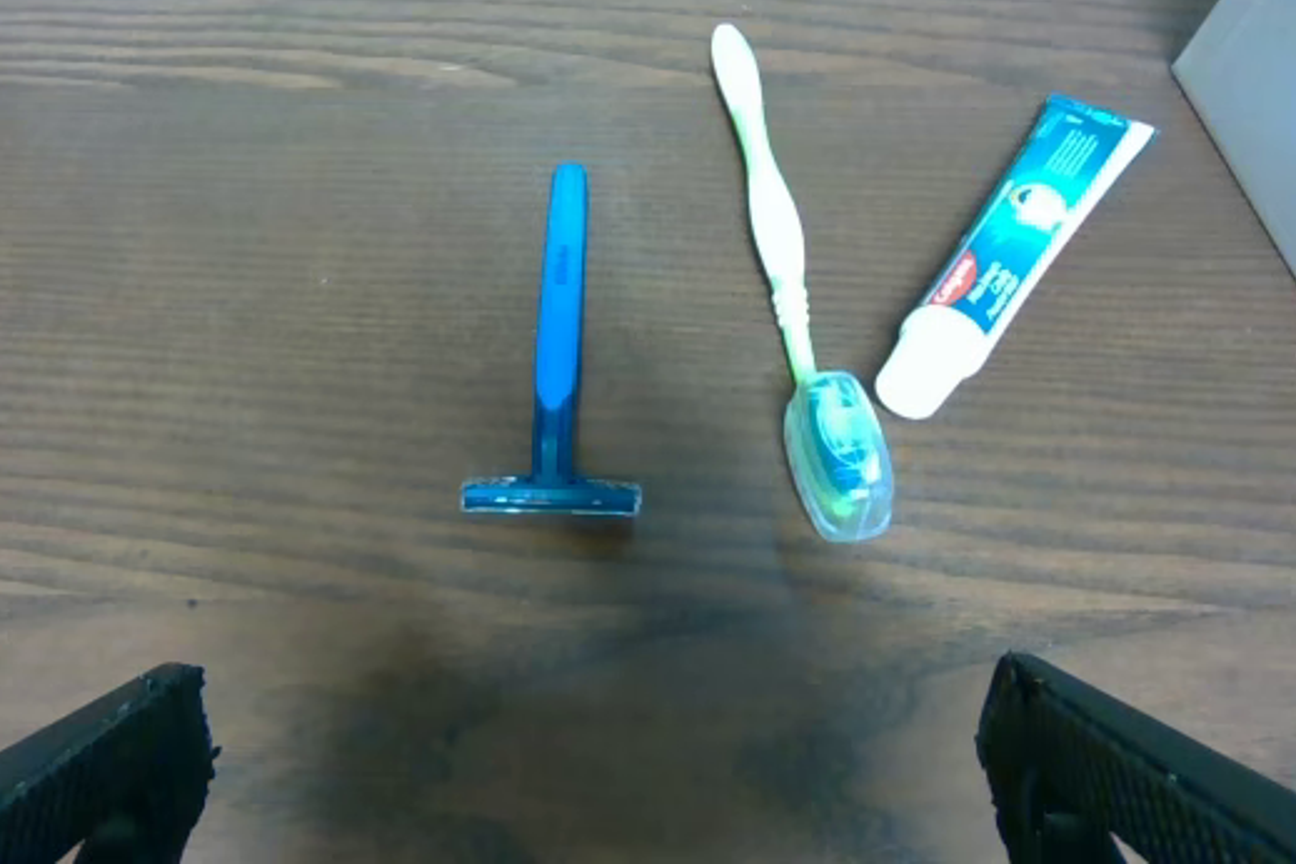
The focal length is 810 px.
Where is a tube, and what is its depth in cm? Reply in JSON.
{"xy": [1084, 143], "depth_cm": 24.0}
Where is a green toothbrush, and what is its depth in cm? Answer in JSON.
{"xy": [835, 443], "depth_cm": 18.4}
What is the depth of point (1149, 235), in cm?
24.0
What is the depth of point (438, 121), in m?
0.27
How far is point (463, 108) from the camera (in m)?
0.27
